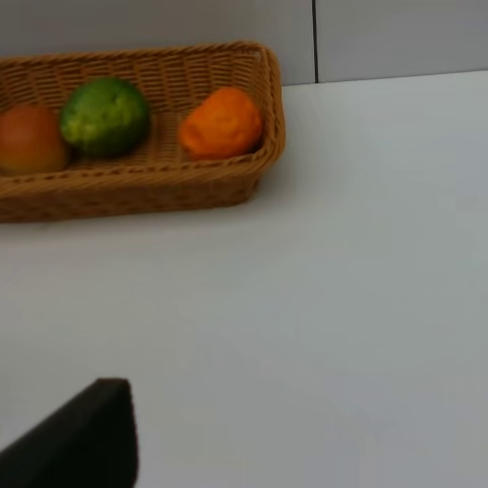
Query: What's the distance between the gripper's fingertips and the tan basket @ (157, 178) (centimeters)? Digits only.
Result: 39.9
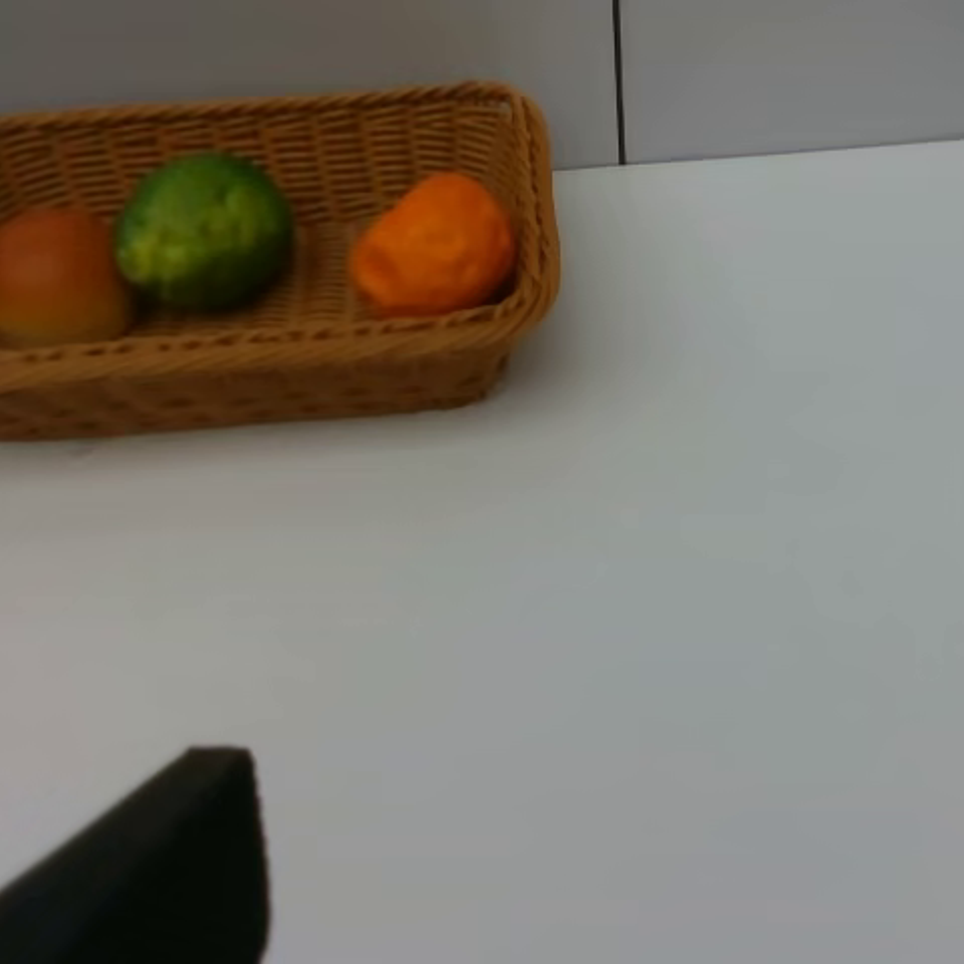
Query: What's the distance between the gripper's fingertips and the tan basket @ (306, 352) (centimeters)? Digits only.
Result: 40.0
